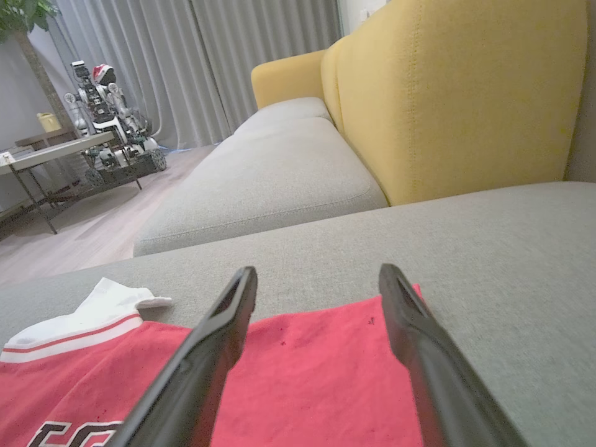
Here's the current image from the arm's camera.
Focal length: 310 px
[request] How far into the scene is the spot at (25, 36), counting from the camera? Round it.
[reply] 2.8 m
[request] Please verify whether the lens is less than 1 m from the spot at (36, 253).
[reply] no
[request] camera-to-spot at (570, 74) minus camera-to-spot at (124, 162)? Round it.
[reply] -2.4 m
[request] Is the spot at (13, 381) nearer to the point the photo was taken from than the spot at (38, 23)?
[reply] yes
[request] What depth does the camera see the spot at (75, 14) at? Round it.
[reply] 3.4 m
